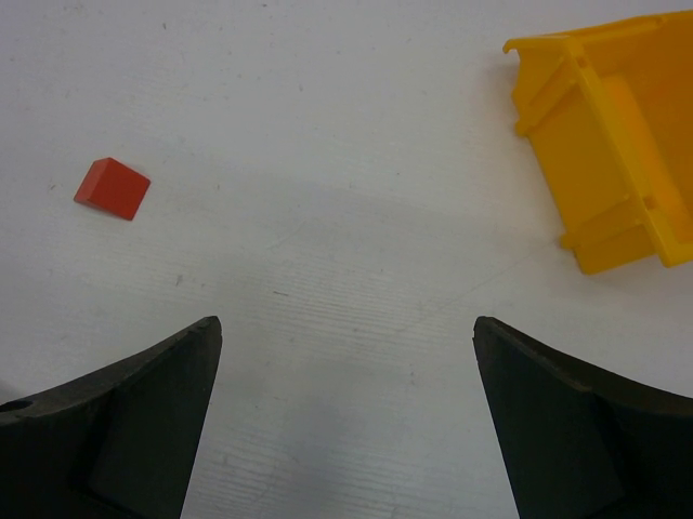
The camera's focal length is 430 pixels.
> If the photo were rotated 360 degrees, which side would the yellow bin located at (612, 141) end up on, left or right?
right
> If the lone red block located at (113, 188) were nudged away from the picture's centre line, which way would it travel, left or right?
left
